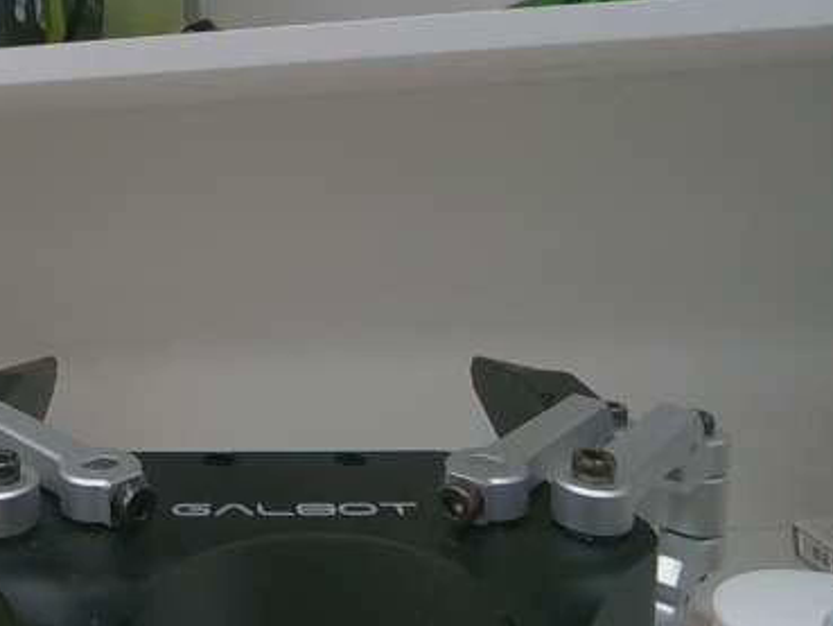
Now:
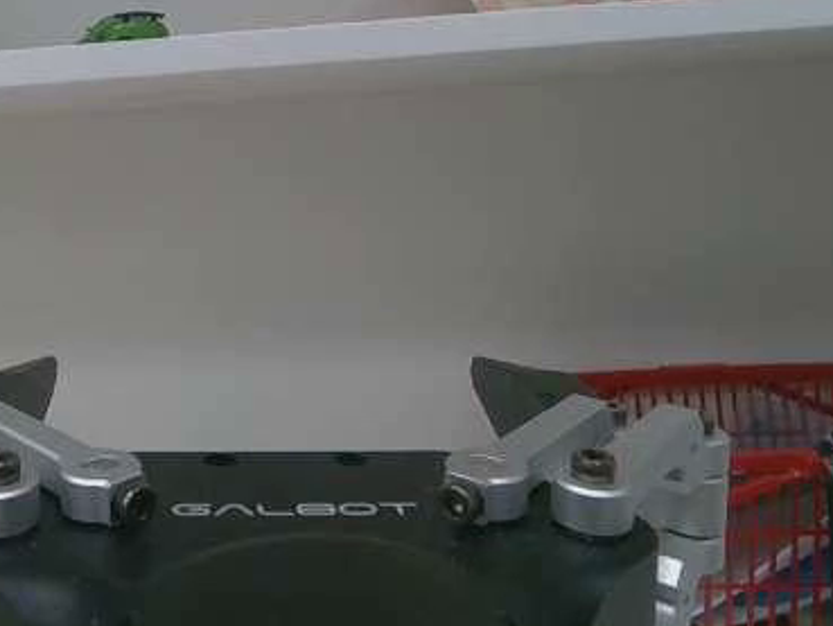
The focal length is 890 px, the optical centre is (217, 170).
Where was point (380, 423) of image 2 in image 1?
[732, 413]
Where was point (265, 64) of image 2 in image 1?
[823, 22]
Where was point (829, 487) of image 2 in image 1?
out of view
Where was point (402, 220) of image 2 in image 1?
[759, 201]
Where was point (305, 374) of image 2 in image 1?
[652, 361]
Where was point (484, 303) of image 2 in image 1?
out of view
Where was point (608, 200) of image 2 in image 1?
out of view
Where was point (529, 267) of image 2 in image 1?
out of view
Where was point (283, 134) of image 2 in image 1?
[632, 111]
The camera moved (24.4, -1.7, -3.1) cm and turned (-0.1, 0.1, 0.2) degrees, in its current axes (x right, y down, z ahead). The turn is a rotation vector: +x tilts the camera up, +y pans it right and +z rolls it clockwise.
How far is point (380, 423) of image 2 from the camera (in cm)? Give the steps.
In image 1: (732, 413)
Lens distortion: small
With the camera's turn undone = (732, 413) rotated by (0.1, -0.1, -0.2) degrees = (731, 409)
Parallax in x = 731 − 380 = 351 px
Pixels from centre = 731 − 217 = 514 px
Depth = (focal length × move right − pixels from centre × move ahead) / parallax = (890 × 24.4 − 514 × (-3.1)) / 351 = (21716 − (-1593.4)) / 351 = 23309.4 / 351 = 66.4 cm
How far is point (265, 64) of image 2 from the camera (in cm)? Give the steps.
In image 1: (823, 22)
Lens distortion: small
With the camera's turn undone = (823, 22) rotated by (0.1, -0.1, -0.2) degrees = (820, 18)
Parallax in x = 820 − 265 = 555 px
Pixels from centre = 820 − 217 = 603 px
Depth = (focal length × move right − pixels from centre × move ahead) / parallax = (890 × 24.4 − 603 × (-3.1)) / 555 = (21716 − (-1869.3)) / 555 = 23585.3 / 555 = 42.5 cm
